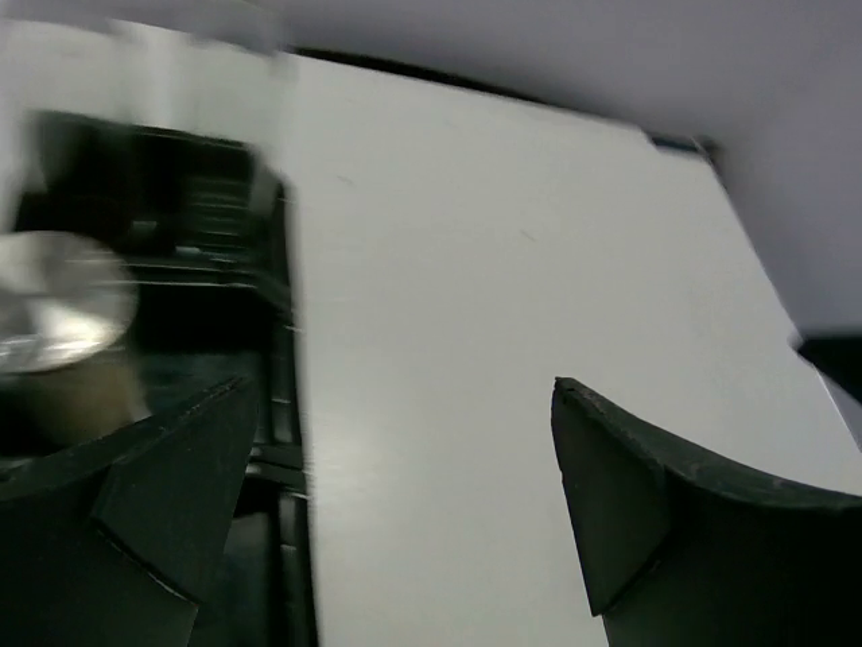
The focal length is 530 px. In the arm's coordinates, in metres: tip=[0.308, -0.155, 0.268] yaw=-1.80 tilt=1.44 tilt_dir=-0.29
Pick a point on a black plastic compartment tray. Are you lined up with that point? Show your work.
Black plastic compartment tray: pixel (213, 320)
Going straight down, the gripper lands at: (277, 524)
Offset right in the image: about -0.062 m
Offset up in the image: about 0.129 m
Image right, in the arm's axes = (cos(yaw), sin(yaw)) = (cos(-1.80), sin(-1.80)) = (-0.227, -0.974)
Image up, in the arm's axes = (-sin(yaw), cos(yaw)) = (0.974, -0.227)
Move = offset right * image right + offset up * image up = -0.062 * (-0.227, -0.974) + 0.129 * (0.974, -0.227) = (0.140, 0.031) m
Goal = tip + move = (0.308, -0.155) + (0.140, 0.031) = (0.448, -0.124) m
Distance to move = sqrt(0.140^2 + 0.031^2) = 0.143 m
Lined up (within 0.02 m)? 0.143 >= 0.02, so no
